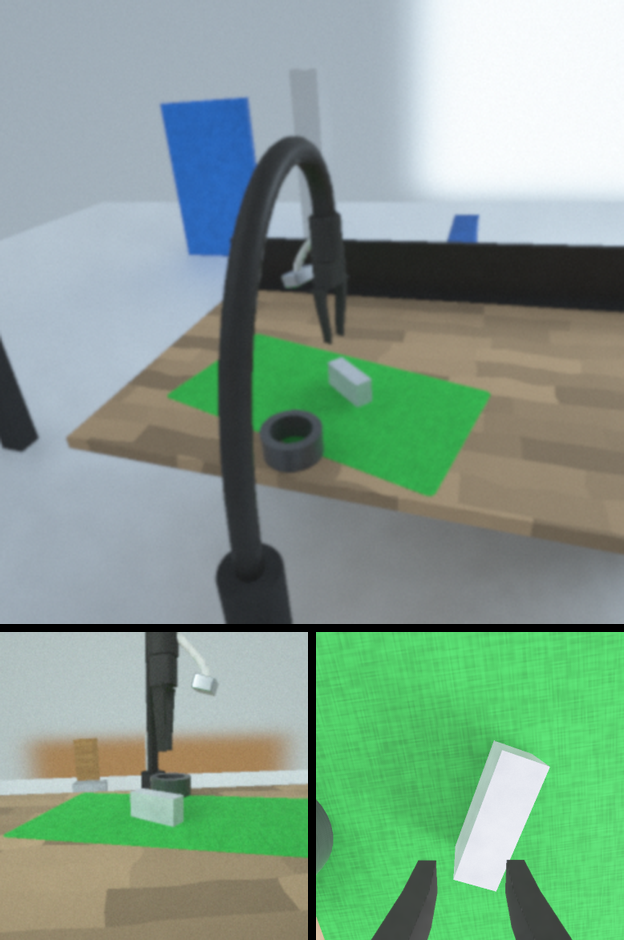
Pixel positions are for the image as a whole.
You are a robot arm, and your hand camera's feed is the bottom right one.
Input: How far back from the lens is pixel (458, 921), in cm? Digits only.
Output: 28.3
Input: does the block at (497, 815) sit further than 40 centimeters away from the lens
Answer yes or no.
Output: no
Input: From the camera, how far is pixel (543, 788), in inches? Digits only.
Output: 9.6
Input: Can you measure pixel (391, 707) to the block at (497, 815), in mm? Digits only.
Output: 121
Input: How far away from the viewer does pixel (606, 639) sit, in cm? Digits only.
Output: 21.1
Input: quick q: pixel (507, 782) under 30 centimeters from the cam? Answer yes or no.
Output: yes
